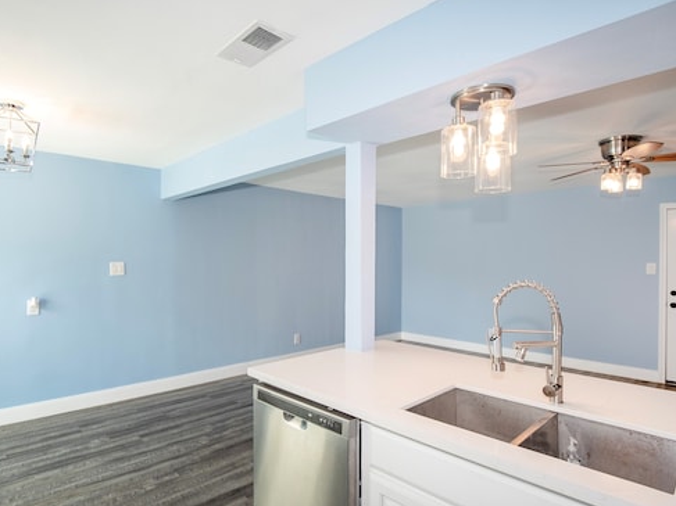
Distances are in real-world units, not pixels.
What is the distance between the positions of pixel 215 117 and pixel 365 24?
1375 mm

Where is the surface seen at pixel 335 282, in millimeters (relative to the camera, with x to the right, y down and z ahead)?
(-69, 435, 5796)

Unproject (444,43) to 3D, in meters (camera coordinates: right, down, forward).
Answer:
(0.39, -0.78, 1.51)

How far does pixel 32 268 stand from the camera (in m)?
3.23

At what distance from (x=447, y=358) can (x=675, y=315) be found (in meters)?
4.00

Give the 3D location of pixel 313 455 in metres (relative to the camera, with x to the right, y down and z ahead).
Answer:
(-0.10, 0.80, 1.51)

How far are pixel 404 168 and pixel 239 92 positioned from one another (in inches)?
87.5

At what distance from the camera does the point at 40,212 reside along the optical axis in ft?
10.8

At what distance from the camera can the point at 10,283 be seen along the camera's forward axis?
3112mm

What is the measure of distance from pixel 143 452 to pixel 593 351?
5128 millimetres

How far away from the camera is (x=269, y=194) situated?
5.00 meters

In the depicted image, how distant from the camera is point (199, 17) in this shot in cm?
156

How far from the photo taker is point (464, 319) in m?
6.23

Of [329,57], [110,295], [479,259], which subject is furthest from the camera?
[479,259]

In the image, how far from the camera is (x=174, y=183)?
12.7 ft

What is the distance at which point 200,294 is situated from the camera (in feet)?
14.2

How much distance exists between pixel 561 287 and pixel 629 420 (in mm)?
4440

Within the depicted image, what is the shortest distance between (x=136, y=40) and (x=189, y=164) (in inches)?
80.9

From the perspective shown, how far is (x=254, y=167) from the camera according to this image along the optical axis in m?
2.93

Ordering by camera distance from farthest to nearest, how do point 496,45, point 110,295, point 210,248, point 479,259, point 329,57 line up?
point 479,259 > point 210,248 > point 110,295 > point 329,57 > point 496,45

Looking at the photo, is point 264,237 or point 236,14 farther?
point 264,237

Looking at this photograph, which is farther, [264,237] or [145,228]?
[264,237]
